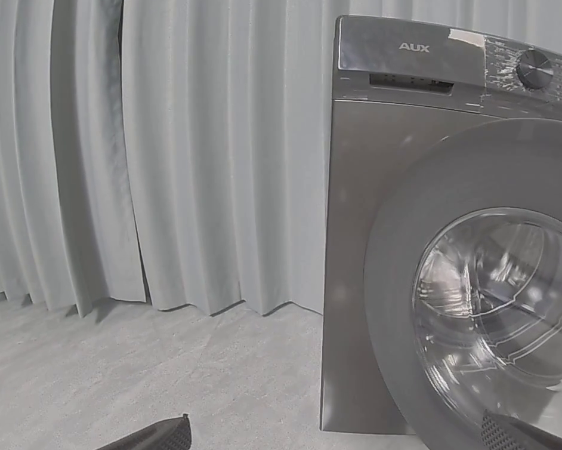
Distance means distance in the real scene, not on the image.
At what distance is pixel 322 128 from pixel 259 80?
236 millimetres

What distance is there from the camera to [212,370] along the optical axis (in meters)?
0.878

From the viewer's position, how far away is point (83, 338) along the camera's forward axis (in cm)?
102.8

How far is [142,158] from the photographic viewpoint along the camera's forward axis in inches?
39.76

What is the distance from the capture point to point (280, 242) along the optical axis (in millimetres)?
1069

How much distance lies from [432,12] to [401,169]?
728mm

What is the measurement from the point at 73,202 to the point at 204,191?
1.584ft

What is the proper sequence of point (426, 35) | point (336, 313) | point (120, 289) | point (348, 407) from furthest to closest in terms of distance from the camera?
point (120, 289) > point (348, 407) > point (336, 313) > point (426, 35)

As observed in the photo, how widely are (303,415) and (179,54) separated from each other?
42.83 inches

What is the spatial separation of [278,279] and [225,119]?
1.863 feet

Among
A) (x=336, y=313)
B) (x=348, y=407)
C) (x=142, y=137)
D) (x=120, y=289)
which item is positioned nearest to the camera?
(x=336, y=313)

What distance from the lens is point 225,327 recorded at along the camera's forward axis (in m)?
1.096

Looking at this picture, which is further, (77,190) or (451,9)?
(77,190)

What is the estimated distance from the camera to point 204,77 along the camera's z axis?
93.1cm

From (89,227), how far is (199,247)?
447mm

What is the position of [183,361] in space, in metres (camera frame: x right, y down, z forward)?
(-0.317, 0.421, 0.914)

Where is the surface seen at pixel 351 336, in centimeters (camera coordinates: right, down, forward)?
(12.6, 20.2, 53.1)

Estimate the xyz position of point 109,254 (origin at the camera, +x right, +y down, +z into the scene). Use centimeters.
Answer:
(-66.1, 9.9, 113.6)

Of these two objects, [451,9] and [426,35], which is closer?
[426,35]

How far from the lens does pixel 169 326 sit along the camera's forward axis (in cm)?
110.8

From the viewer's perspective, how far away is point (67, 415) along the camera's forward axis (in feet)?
2.243

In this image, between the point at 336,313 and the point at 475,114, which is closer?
the point at 475,114

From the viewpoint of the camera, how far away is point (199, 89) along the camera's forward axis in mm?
930
